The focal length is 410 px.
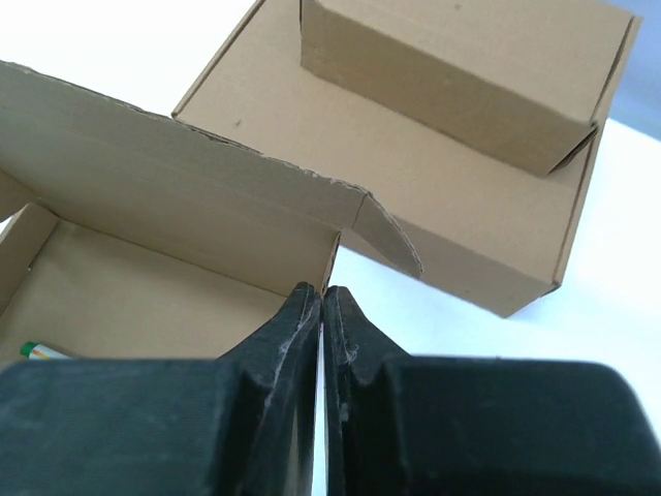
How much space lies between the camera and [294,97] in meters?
0.267

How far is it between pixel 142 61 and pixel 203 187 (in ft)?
0.872

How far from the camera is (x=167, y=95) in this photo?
33.7cm

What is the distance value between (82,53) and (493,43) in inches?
13.17

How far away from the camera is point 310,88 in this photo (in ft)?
0.887

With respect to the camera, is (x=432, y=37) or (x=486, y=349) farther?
(x=486, y=349)

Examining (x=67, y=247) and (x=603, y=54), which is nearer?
(x=603, y=54)

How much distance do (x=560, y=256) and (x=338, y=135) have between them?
0.500 ft

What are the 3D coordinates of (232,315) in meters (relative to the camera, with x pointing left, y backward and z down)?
(0.064, -0.274, 0.048)

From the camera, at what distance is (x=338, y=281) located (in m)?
0.288

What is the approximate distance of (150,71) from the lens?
1.131 feet

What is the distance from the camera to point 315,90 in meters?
0.270

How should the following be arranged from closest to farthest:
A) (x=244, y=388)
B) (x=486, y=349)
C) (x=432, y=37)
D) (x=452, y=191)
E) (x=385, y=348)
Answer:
(x=244, y=388) → (x=385, y=348) → (x=432, y=37) → (x=452, y=191) → (x=486, y=349)

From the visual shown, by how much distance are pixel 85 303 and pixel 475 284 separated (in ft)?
0.852

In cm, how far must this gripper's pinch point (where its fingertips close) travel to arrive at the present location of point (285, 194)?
4.0

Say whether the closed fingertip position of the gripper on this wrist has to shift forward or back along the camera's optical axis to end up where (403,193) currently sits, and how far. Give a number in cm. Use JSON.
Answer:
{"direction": "forward", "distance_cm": 9.7}

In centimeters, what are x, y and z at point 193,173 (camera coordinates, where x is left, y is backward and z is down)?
(4.7, -14.3, -2.5)

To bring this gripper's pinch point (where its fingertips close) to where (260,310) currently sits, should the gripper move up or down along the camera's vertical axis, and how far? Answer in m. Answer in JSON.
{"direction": "down", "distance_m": 0.026}

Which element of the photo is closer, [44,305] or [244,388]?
[244,388]

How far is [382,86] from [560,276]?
15.6 centimetres

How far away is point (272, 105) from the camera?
26.4 cm

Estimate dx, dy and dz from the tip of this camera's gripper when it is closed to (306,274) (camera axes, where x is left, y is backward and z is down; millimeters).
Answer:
(9, -60, -3)

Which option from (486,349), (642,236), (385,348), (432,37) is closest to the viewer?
(385,348)

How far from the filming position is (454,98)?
236 millimetres

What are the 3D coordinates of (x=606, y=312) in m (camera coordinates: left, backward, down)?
(-0.201, -0.289, 0.049)

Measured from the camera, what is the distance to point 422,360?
35mm

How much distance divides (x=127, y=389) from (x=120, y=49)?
1.326ft
